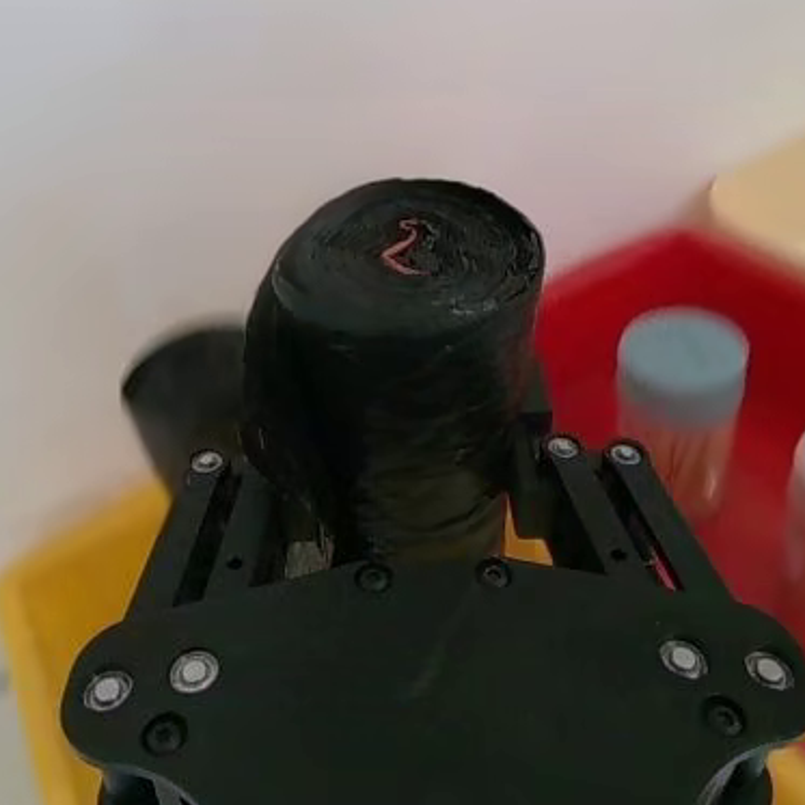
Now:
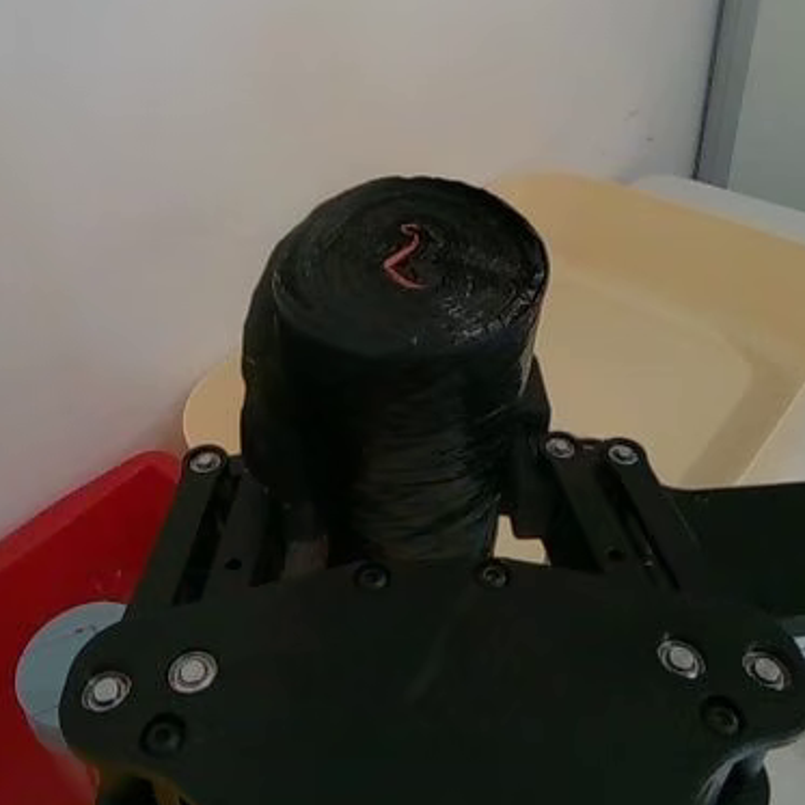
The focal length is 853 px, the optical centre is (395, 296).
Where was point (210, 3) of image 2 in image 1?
out of view
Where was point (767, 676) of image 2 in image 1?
on the gripper
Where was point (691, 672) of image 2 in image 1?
on the gripper
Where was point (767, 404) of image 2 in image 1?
out of view
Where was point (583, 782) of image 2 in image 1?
on the gripper
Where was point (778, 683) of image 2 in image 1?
on the gripper
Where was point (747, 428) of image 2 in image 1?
out of view
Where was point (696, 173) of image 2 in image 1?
out of view
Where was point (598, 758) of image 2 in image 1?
on the gripper
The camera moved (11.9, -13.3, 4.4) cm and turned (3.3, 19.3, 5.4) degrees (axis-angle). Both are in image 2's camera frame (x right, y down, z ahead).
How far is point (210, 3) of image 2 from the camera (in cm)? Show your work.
In image 1: out of view, so can't triangulate
Depth by eye ≈ 37.8 cm
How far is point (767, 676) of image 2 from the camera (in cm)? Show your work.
In image 1: it moves with the camera, so can't triangulate
Depth by eye ≈ 10.2 cm
